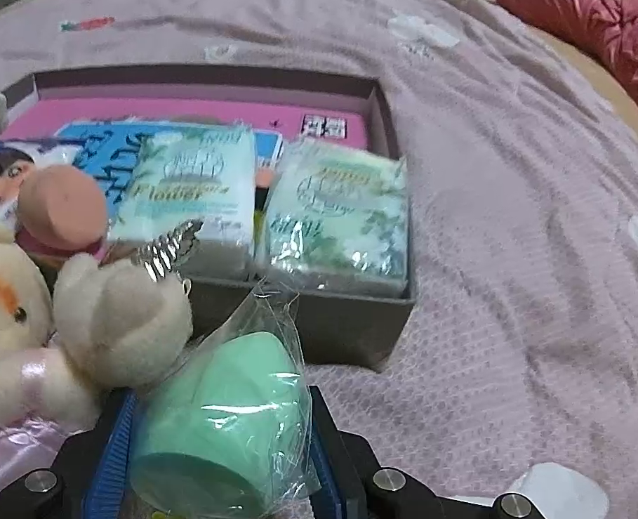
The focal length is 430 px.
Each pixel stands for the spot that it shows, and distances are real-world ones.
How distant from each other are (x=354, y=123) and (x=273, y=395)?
24.8 centimetres

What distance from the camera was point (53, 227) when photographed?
158 mm

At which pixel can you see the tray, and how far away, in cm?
(340,324), 14.9 cm

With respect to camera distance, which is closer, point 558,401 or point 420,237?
point 558,401

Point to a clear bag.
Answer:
(227,436)

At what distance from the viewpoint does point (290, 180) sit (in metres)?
0.17

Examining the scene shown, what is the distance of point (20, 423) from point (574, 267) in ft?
0.89

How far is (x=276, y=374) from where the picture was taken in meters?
0.10

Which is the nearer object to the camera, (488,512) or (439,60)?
(488,512)

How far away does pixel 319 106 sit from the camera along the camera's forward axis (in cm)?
32.1

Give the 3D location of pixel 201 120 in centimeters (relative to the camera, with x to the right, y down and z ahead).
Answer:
(-8.0, -10.1, 29.1)

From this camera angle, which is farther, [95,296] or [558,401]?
[558,401]

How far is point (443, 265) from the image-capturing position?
210 mm

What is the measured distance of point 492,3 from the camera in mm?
833

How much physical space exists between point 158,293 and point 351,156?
0.370 feet

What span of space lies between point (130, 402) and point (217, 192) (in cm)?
8.6

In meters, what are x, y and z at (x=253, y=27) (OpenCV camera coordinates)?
(-0.060, -0.258, 0.429)

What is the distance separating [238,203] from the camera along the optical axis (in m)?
0.16

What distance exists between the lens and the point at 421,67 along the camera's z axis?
389mm
